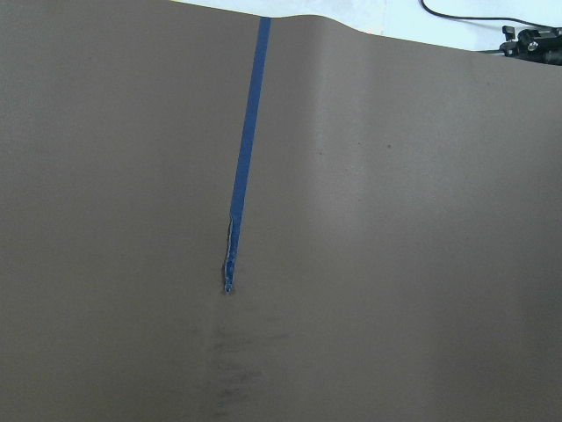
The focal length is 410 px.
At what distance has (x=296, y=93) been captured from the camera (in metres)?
0.360

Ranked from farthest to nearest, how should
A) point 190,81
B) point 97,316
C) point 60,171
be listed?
point 190,81 → point 60,171 → point 97,316

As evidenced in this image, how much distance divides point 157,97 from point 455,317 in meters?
0.299

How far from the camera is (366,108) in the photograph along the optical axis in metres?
0.362

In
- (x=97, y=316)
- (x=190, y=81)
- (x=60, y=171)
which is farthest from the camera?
(x=190, y=81)

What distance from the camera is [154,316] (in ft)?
0.953

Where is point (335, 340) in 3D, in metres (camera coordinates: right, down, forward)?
(0.040, 0.093, 0.297)

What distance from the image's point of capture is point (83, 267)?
29.7 cm

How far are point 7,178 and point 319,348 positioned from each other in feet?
0.881

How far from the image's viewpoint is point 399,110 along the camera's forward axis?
1.197 feet

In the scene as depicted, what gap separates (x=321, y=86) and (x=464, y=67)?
0.142 m

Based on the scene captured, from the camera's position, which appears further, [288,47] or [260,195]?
[288,47]

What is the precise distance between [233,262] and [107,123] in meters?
0.155

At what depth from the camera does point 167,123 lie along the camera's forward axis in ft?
1.113

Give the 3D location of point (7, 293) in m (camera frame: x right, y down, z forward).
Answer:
(-0.193, 0.056, 0.286)

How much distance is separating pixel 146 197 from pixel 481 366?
28.3 cm

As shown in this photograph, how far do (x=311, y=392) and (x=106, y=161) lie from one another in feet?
0.766

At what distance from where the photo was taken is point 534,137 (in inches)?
14.57

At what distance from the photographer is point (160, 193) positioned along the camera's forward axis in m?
0.319

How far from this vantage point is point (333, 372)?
11.44 inches

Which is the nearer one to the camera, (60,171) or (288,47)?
(60,171)

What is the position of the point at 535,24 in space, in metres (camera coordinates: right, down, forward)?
(0.346, -0.258, 0.553)
